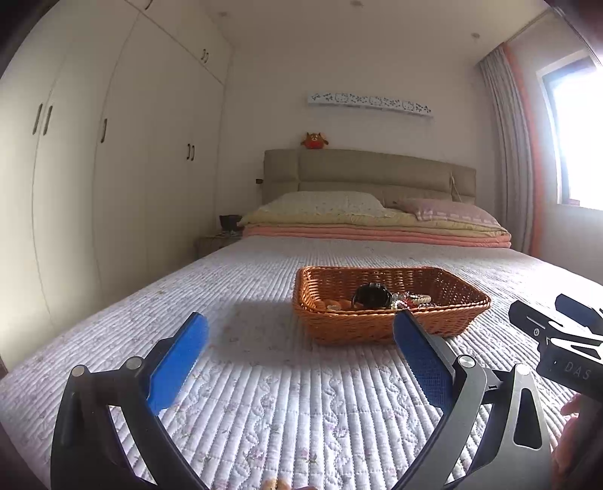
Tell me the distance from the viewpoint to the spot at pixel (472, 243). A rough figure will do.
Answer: 1.1 m.
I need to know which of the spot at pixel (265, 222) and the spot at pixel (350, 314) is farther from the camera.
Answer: The spot at pixel (265, 222).
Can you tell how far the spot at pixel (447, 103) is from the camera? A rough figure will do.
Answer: 1.6 m.
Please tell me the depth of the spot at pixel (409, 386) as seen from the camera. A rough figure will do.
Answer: 0.2 m.
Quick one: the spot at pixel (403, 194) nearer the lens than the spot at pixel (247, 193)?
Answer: Yes.
